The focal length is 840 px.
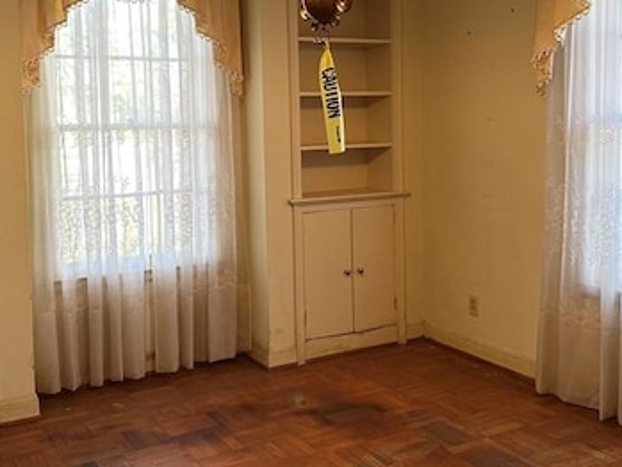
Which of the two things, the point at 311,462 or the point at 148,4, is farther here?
the point at 148,4

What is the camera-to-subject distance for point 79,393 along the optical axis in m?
4.43

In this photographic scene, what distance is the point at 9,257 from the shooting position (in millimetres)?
3949

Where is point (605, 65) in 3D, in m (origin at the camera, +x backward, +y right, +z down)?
(-3.71, 1.32, -0.76)

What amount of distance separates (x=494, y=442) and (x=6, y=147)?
2.58 m

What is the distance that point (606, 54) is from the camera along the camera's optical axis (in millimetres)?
3701

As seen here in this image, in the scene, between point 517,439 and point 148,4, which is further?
point 148,4

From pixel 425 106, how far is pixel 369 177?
570mm

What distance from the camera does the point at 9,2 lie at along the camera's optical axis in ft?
12.5

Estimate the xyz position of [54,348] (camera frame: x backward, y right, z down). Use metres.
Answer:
(-4.33, -1.31, 0.58)

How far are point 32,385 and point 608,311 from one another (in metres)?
2.73

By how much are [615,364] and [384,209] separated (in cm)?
169

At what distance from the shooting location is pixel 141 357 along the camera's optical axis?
4587 mm

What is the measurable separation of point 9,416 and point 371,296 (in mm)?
2131

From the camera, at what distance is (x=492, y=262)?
470 cm

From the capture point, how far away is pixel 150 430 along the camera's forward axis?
3.91 metres

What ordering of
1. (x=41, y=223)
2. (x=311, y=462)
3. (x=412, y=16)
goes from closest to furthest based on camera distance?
1. (x=311, y=462)
2. (x=41, y=223)
3. (x=412, y=16)

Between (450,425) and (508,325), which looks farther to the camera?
(508,325)

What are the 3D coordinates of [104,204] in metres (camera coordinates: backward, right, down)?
(-4.38, -1.08, -0.16)

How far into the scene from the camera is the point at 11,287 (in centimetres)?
397

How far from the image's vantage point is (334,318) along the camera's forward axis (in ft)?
16.3

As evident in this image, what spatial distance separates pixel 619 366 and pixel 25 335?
9.06 ft

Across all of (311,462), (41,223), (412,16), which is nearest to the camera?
(311,462)
